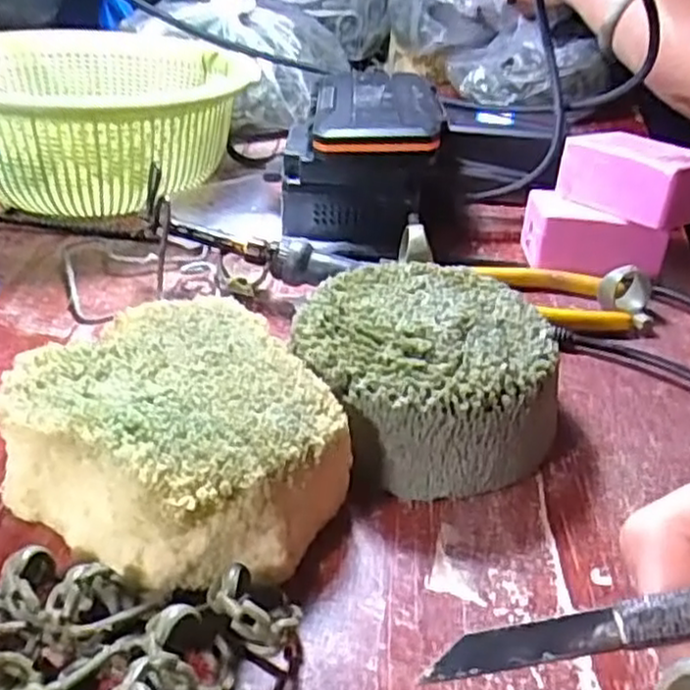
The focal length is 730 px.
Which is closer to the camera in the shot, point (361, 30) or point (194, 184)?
point (194, 184)

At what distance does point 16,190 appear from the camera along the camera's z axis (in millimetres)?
406

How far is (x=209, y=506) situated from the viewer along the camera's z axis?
8.47 inches

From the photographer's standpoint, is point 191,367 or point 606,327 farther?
point 606,327

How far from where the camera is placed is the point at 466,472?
261 millimetres

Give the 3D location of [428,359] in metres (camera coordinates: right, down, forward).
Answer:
(0.030, 0.005, 0.263)

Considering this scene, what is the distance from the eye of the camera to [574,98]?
621 millimetres

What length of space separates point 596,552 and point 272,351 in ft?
0.432

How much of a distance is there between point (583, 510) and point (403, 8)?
0.525 meters

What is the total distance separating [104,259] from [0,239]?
0.074 meters

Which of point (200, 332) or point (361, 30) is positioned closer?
point (200, 332)

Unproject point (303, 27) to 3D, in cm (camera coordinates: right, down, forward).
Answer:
(-3.4, -25.7, 59.4)

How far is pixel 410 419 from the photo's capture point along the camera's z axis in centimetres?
25.1

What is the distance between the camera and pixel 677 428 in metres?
0.304

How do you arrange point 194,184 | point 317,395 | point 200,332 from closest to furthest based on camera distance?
point 317,395 → point 200,332 → point 194,184

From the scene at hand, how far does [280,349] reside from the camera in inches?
10.60

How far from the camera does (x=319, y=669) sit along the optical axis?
0.210m

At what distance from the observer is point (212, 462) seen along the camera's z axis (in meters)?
0.221

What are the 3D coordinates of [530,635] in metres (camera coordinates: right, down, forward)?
(0.036, 0.057, 0.143)

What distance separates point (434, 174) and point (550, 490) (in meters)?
0.212

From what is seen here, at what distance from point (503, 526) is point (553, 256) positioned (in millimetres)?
188

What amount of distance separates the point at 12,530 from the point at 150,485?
67mm

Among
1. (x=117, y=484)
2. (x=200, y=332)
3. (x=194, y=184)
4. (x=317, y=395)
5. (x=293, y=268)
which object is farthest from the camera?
(x=194, y=184)
